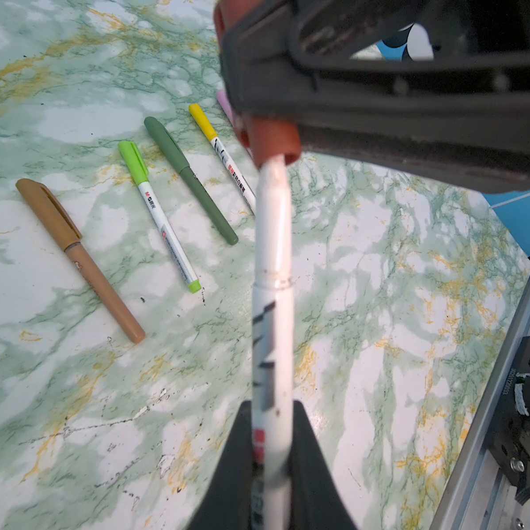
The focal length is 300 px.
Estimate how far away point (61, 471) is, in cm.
17.7
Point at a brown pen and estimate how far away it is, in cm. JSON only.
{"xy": [43, 203], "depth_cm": 21.3}
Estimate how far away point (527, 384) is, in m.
0.37
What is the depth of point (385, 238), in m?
0.38
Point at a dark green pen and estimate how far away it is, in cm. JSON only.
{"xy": [155, 127], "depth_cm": 27.8}
